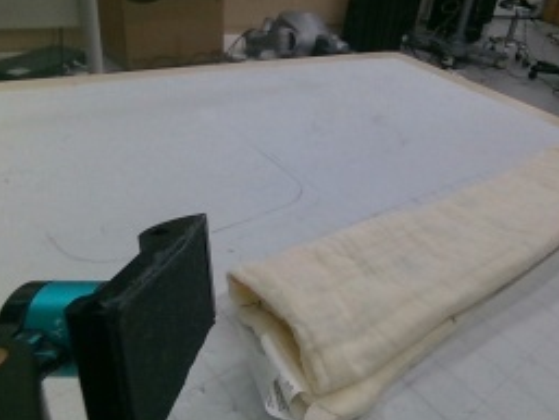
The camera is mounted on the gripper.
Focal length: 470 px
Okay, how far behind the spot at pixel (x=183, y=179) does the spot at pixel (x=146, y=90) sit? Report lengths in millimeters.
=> The depth gap between the spot at pixel (x=183, y=179) and the farther spot at pixel (x=146, y=90) is 118 millimetres.
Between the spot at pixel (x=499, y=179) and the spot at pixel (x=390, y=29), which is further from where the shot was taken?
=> In terms of distance to the camera, between the spot at pixel (x=390, y=29) and the spot at pixel (x=499, y=179) the larger belongs to the spot at pixel (x=390, y=29).
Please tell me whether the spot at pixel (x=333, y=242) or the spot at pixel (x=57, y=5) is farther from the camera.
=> Comparing how far the spot at pixel (x=333, y=242) and the spot at pixel (x=57, y=5) are from the camera, the farther is the spot at pixel (x=57, y=5).
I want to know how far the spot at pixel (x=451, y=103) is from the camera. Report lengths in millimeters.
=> From the lens, the spot at pixel (x=451, y=103) is about 484 millimetres away.
